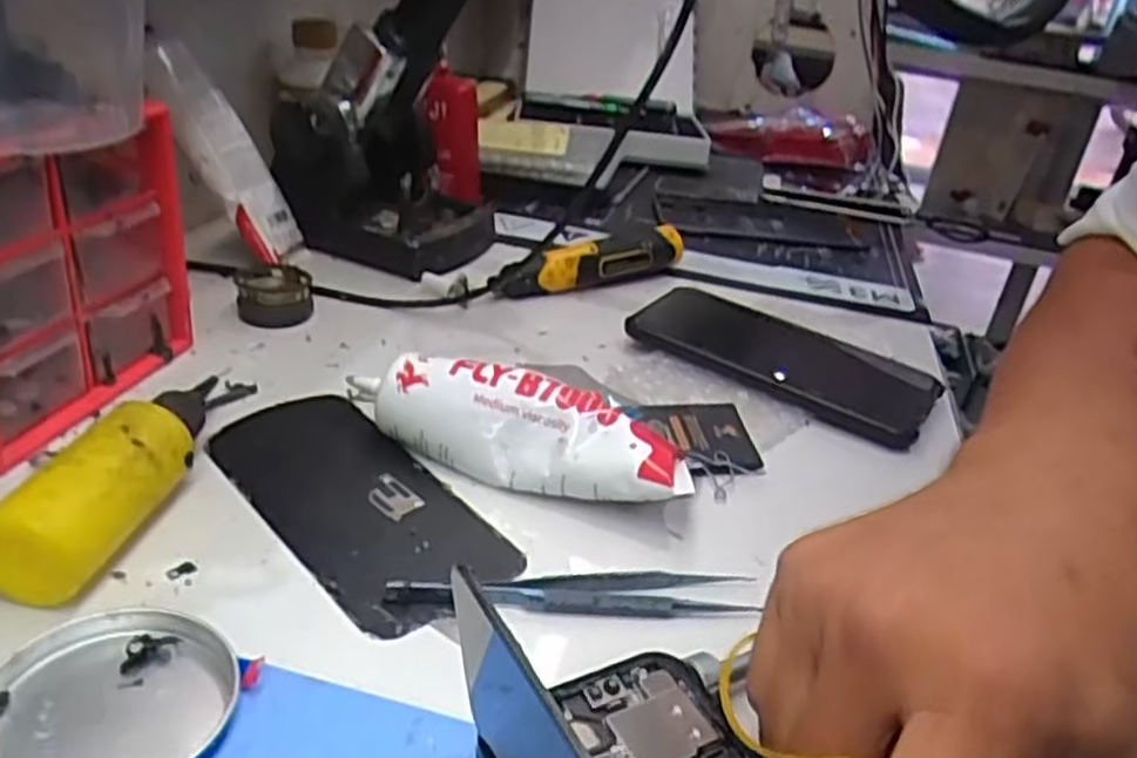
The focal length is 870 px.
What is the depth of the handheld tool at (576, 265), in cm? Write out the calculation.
Opposite edges: (491, 288), (683, 240)
Real size across the view ≈ 12.8 cm
Size in pixels = sqrt((683 - 491)^2 + (288 - 240)^2) = 198 px
Distance = focal length * real size / size in pixels = 870 * 12.8 / 198 = 56.2 cm
